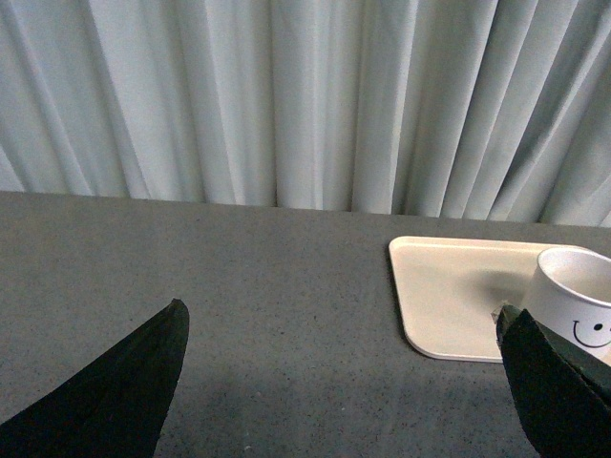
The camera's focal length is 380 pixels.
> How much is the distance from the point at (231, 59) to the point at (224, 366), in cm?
43.0 centimeters
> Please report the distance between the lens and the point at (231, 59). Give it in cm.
55.7 centimeters
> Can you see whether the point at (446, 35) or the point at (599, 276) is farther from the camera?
The point at (446, 35)
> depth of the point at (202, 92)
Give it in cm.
56.5 centimeters
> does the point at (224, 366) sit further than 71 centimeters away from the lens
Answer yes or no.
No
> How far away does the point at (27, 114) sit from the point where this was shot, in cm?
62.0 centimeters
